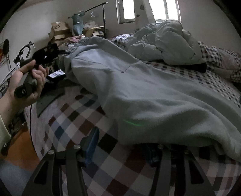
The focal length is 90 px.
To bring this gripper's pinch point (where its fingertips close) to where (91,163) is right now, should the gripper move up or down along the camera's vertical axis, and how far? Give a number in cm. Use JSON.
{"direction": "down", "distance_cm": 4.6}

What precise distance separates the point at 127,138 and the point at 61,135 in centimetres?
13.6

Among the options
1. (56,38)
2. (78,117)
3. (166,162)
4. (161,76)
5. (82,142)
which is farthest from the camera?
(56,38)

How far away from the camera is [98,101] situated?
20.6cm

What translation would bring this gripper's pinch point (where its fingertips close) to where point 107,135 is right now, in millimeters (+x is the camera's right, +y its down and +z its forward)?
(-19, 10, 9)

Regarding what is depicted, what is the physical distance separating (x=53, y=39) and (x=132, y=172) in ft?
5.650

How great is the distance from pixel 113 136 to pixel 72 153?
76 mm

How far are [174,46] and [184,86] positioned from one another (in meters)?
0.311

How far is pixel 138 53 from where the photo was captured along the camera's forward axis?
1.728 ft

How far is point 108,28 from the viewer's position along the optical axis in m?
1.173

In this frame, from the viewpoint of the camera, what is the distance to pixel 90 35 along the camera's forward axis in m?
1.025

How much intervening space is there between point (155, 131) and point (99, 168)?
0.089 meters

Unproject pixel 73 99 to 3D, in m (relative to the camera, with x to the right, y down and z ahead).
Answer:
(-0.120, -0.015, 0.225)

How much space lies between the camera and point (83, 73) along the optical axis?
0.193 metres

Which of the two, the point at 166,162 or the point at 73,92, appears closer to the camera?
the point at 166,162

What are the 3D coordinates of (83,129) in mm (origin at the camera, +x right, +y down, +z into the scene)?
(-63, 43, 152)

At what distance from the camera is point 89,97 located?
226mm

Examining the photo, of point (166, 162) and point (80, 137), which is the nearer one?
point (166, 162)

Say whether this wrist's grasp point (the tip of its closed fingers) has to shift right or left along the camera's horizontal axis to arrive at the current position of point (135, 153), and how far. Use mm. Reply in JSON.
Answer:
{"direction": "right", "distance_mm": 22}

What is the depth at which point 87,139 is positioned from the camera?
0.292 ft

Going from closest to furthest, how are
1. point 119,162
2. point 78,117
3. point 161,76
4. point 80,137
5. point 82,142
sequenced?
point 82,142 < point 119,162 < point 80,137 < point 78,117 < point 161,76

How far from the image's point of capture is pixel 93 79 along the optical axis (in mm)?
174

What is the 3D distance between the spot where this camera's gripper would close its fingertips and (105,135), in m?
0.025

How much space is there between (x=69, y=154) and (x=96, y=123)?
0.093 meters

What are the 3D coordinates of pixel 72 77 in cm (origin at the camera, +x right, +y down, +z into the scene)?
(-14.0, -8.5, 25.0)

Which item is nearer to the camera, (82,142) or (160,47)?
(82,142)

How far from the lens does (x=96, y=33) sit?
3.491 feet
